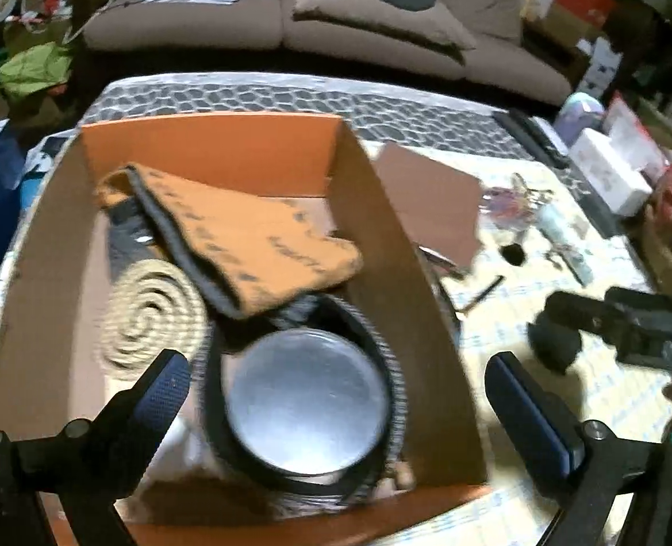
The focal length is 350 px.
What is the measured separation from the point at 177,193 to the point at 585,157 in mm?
676

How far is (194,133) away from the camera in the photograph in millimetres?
263

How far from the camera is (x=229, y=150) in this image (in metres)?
0.286

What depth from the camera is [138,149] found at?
25.6 cm

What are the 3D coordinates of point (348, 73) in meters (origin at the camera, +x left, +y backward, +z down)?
(-0.039, -0.957, -0.605)

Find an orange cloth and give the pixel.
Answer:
(253, 232)

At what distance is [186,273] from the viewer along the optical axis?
0.224 meters

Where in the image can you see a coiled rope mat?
[156,318]

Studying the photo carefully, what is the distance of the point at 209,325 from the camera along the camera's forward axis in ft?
0.734

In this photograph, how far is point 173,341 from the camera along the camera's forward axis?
20.9cm

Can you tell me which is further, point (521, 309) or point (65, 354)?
point (521, 309)

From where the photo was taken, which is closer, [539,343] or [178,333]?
[178,333]

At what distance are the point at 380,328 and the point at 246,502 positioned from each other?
6.04 inches

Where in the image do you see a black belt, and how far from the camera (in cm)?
(380, 341), 22.2 cm

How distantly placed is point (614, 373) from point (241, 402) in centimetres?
39.8

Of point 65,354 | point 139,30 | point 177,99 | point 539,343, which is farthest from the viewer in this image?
point 139,30

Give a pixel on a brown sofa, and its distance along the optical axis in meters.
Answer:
(253, 20), 0.782 meters

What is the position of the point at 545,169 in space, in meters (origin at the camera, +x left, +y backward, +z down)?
(-0.371, -0.528, -0.178)

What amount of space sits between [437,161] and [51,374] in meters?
0.485

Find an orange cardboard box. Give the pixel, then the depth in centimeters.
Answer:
(213, 146), 27.8 centimeters

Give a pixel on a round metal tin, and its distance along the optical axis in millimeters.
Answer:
(308, 404), 175 millimeters

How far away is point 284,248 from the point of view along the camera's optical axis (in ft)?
0.812

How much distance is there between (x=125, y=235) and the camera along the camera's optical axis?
231 millimetres
